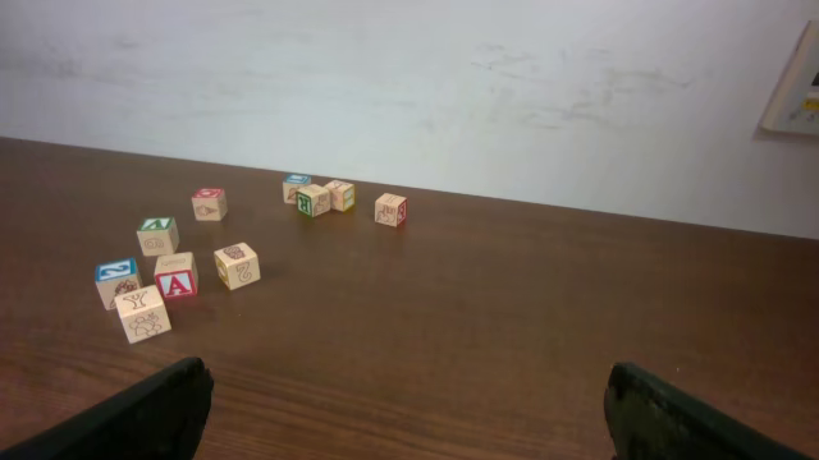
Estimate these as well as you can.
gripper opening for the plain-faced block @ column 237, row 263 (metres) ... 0.039
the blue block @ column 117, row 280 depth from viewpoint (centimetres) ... 35.0
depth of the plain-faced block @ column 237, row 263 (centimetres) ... 38.6
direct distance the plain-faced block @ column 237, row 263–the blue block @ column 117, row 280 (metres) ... 0.096
